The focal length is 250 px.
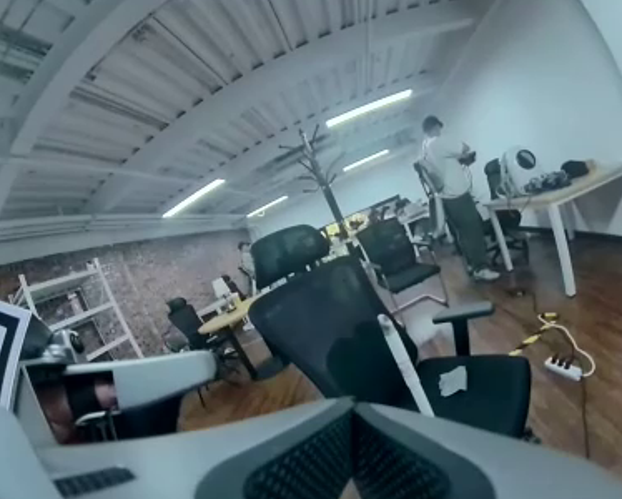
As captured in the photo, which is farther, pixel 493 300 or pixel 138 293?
pixel 138 293

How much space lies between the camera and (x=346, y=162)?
5.352 m

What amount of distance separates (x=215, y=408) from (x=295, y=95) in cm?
399.0

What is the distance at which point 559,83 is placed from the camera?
139.7cm

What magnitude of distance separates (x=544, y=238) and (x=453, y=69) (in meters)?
2.788

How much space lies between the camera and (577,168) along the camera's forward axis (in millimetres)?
1328

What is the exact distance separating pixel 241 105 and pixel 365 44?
1480 millimetres

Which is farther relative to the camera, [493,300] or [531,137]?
[531,137]

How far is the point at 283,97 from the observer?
326.8 centimetres

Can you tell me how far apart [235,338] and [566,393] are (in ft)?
9.191

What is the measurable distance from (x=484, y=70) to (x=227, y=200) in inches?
206.81

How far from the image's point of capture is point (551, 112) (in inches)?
64.92

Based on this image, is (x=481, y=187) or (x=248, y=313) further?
(x=481, y=187)

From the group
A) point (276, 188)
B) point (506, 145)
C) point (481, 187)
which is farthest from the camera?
point (276, 188)

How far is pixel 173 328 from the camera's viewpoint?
13.885 ft

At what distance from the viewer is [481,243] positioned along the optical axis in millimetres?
2211

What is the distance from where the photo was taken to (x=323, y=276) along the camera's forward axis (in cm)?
98.2

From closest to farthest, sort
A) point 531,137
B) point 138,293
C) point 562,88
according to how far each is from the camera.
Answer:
point 562,88 < point 531,137 < point 138,293

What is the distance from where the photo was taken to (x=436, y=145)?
2.236 m

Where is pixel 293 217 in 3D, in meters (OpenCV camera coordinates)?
(-0.388, -0.710, 5.546)

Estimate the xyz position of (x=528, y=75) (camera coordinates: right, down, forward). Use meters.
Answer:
(2.114, -1.868, 1.721)

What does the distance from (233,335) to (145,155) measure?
2469 mm

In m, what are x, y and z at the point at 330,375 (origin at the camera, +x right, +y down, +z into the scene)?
(0.055, 0.421, 0.783)
